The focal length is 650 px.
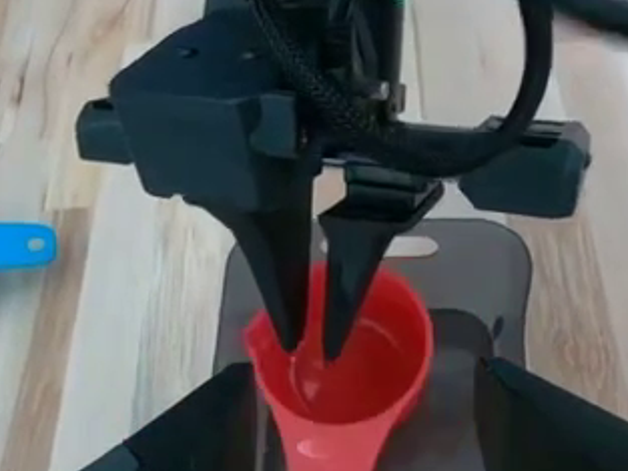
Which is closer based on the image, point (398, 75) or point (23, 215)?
point (398, 75)

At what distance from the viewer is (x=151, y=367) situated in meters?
0.371

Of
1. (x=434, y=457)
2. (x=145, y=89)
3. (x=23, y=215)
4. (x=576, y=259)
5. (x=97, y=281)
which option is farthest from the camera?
(x=23, y=215)

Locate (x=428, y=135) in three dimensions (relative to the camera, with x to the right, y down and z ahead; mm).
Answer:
(35, -31, 203)

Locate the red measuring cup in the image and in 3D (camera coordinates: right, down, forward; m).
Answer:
(356, 399), at (0.021, 0.082, 0.321)

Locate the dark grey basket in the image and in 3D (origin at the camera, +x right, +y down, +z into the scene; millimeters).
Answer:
(498, 289), at (104, 31, 369)

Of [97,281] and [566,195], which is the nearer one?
[566,195]

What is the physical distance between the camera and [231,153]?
16.7cm

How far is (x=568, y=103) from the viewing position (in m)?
0.428

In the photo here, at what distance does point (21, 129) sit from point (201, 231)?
0.579 ft

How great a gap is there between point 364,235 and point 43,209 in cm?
29.7

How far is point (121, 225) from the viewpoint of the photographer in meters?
0.425

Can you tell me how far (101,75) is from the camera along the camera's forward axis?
0.498 metres

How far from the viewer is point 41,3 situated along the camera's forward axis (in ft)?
1.807

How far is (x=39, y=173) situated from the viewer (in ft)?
1.498

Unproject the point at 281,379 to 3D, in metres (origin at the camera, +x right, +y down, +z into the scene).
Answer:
(-0.015, 0.068, 0.303)

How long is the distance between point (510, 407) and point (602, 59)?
0.417 m

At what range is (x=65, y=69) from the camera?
0.506 meters

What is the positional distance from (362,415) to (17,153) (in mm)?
320
